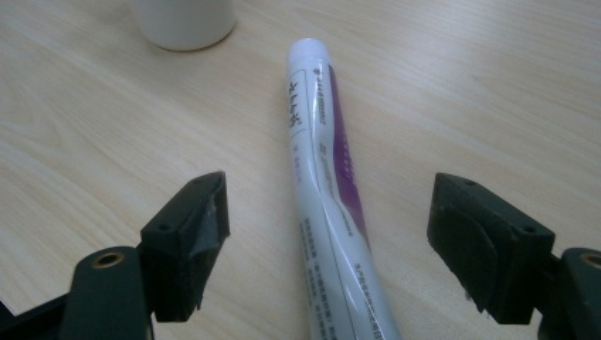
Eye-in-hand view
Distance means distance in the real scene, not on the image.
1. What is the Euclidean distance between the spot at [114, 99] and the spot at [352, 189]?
The distance is about 160 millimetres.
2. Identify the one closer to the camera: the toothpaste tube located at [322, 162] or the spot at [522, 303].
Looks like the spot at [522, 303].
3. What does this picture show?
A white and purple squeeze tube with dark printed writing lies on a light wood-grain table between two black gripper fingers, with the bottom of a white round object at the top edge.
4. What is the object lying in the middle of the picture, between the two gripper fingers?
A white and purple squeeze tube
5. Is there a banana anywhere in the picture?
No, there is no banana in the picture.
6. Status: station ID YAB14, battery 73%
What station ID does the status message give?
The station ID is YAB14.
